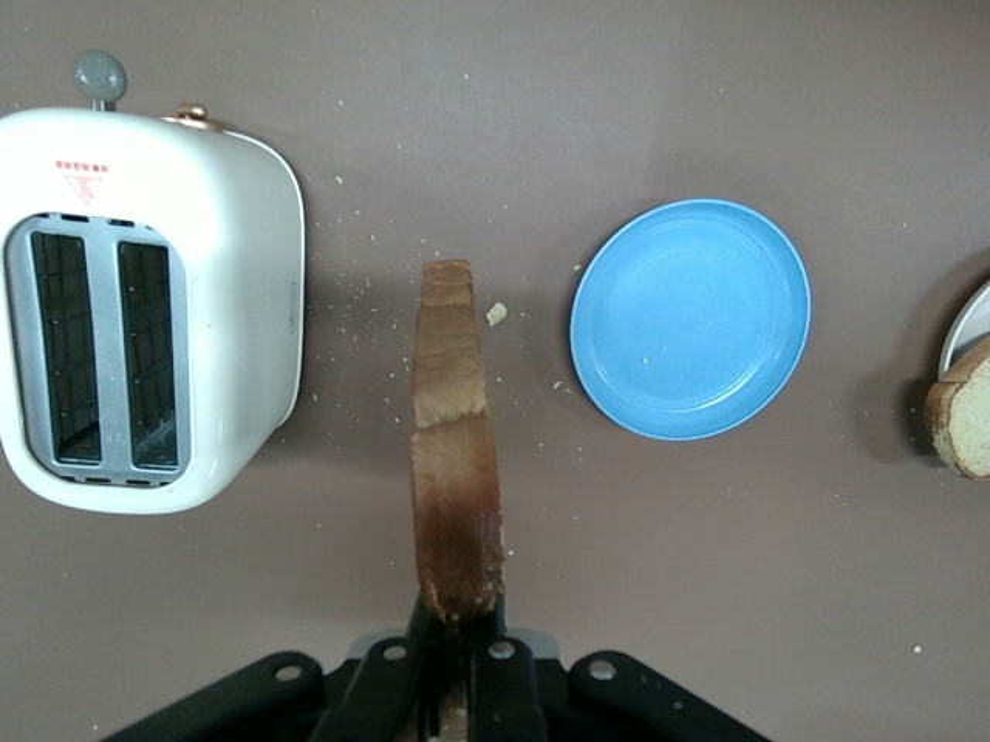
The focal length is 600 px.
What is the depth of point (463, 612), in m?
0.13
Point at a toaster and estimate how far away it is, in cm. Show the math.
Location: (152, 240)
Edges: (152, 118), (152, 512)
Size in pixels = 512 − 118 = 394 px
True size ≈ 21.5 cm
Depth = focal length × true size / size in pixels = 600 × 21.5 / 394 = 32.7 cm
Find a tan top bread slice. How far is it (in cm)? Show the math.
Location: (455, 472)
Edges: (411, 444), (492, 439)
Size in pixels = √((492 − 411)² + (444 − 439)²) = 81 px
True size ≈ 1.8 cm
Depth = focal length × true size / size in pixels = 600 × 1.8 / 81 = 13.3 cm
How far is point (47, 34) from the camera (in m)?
0.41
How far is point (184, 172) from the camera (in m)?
0.30
